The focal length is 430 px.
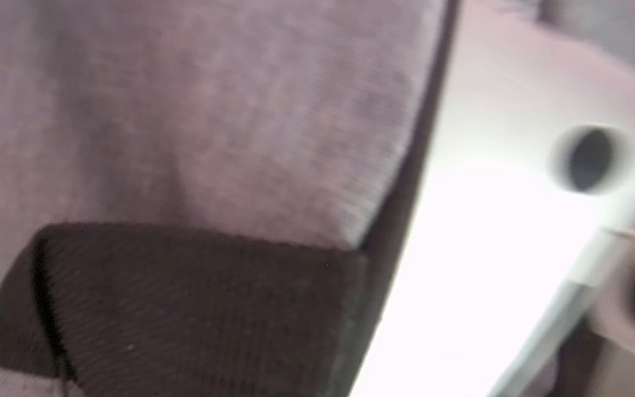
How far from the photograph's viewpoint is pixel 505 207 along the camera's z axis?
107mm

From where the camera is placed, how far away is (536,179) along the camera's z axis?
10.8 cm

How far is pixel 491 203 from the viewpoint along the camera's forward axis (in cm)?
10.6

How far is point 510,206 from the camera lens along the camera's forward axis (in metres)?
0.107

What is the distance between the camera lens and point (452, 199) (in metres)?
0.103

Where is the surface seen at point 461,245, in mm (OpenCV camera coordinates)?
(32, 11, 106)

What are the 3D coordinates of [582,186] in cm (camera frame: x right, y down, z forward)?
(5.7, -0.1, 11.1)

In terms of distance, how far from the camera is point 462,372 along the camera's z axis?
4.65 inches

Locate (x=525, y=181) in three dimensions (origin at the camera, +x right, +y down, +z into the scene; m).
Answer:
(0.044, -0.002, 0.107)

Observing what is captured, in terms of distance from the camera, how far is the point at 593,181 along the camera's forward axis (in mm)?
112

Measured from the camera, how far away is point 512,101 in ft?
0.344

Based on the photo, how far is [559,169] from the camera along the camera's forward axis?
0.358 ft
